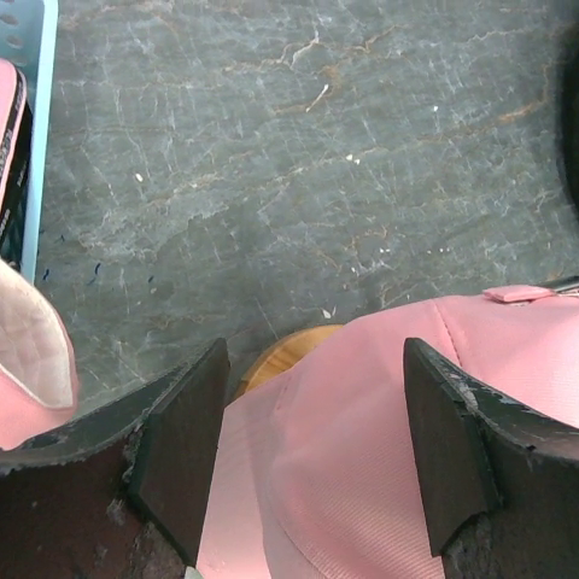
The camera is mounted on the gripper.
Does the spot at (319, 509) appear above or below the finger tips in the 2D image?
Below
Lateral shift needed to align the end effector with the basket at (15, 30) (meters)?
0.155 m to the left
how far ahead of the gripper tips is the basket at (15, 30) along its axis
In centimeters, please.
17.8 cm
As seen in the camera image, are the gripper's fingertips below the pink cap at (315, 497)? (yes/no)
No
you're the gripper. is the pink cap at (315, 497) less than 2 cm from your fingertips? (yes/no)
No
